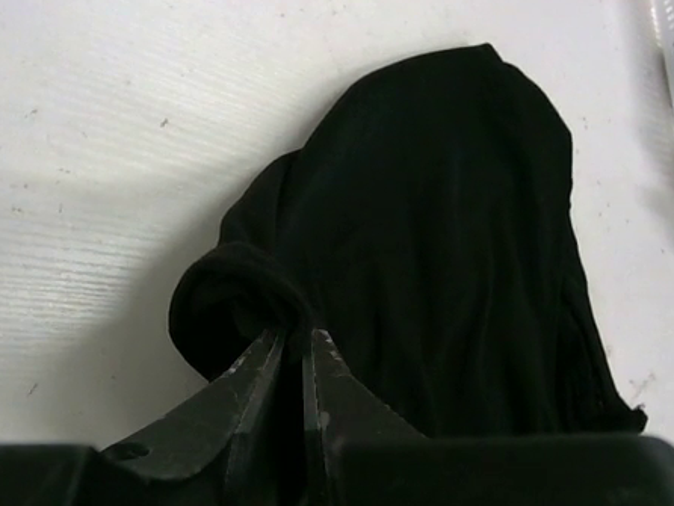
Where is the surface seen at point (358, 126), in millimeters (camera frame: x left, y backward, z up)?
(-12, -323, 69)

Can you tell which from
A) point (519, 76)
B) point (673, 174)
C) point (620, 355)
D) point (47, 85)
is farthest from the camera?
point (673, 174)

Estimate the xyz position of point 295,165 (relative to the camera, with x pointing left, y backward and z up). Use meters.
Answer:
(0.021, -0.292, 0.043)

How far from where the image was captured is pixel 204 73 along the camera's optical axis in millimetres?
287

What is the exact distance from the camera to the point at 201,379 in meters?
0.247

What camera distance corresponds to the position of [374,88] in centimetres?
34.4

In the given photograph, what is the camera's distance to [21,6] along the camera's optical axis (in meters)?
0.239

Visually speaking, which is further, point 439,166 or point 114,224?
point 439,166

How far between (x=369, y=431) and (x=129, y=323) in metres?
0.177

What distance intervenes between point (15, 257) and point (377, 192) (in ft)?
0.597

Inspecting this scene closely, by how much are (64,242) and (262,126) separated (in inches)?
4.65

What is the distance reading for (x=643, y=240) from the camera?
532 mm

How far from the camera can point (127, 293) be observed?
237 mm

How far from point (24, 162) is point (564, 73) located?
44.6cm

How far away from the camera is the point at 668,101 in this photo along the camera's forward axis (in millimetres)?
646

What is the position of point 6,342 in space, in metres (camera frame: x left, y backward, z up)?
(0.119, -0.205, -0.032)

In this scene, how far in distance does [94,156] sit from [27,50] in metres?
0.049

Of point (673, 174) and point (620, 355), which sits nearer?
point (620, 355)

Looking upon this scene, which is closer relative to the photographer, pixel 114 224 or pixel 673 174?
pixel 114 224

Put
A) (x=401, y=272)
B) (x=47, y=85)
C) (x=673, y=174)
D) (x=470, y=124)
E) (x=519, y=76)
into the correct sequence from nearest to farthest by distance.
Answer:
1. (x=47, y=85)
2. (x=401, y=272)
3. (x=470, y=124)
4. (x=519, y=76)
5. (x=673, y=174)

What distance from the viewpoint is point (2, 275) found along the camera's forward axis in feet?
0.689

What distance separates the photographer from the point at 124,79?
0.260m

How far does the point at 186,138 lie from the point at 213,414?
0.676 feet
